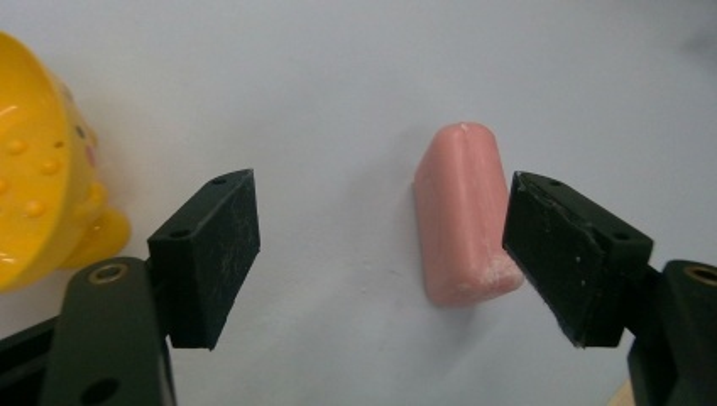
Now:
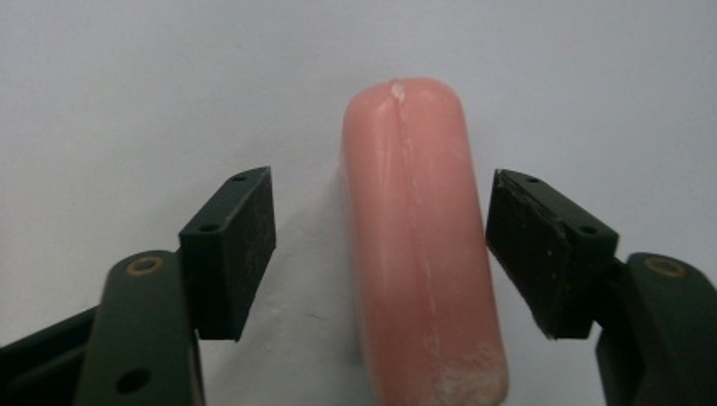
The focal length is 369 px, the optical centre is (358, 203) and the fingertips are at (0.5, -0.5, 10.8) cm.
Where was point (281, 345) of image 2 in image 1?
[373, 290]
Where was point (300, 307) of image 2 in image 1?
[385, 265]
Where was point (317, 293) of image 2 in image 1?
[396, 257]
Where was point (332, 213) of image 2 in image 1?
[406, 211]
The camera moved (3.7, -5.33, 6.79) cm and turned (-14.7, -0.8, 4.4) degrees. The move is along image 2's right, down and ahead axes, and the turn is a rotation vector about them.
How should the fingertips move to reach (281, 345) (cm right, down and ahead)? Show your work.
In image 1: (373, 290)
Lens distortion: small
Without the rotation = (373, 290) rotated by (14.7, 0.8, -4.4) degrees = (381, 192)
Disparity in y = 192 − 345 = -153 px
Pixels from centre = 192 − 203 = -11 px
Depth = (focal length × move down − pixels from centre × move ahead) / disparity = (369 × (-5.33) − (-11) × 6.79) / (-153) = (-1966.77 − (-74.69)) / (-153) = -1892.08 / (-153) = 12.4 cm
Right of the camera = (x − centre x) × depth / focal length = (281 − 358) × 12.4 / 369 = -2.6 cm
Down from the camera = (y − centre y) × depth / focal length = (345 − 203) × 12.4 / 369 = 4.8 cm
Offset = (right, down, depth) − fingertips = (-2.6, 4.8, 12.4) − (0.5, -0.5, 10.8) = (-3.1, 5.3, 1.6) cm
Is that point where the fingertips would close? no
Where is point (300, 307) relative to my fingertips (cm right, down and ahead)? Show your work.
In image 1: (385, 265)
Lens distortion: small
Without the rotation = (385, 265) rotated by (14.7, 0.8, -4.4) degrees = (391, 167)
Disparity in y = 167 − 307 = -140 px
Pixels from centre = 167 − 203 = -36 px
Depth = (focal length × move down − pixels from centre × move ahead) / disparity = (369 × (-5.33) − (-36) × 6.79) / (-140) = (-1966.77 − (-244.44)) / (-140) = -1722.33 / (-140) = 12.3 cm
Right of the camera = (x − centre x) × depth / focal length = (300 − 358) × 12.3 / 369 = -1.9 cm
Down from the camera = (y − centre y) × depth / focal length = (307 − 203) × 12.3 / 369 = 3.5 cm
Offset = (right, down, depth) − fingertips = (-1.9, 3.5, 12.3) − (0.5, -0.5, 10.8) = (-2.4, 4.0, 1.5) cm
Is that point where the fingertips would close? no
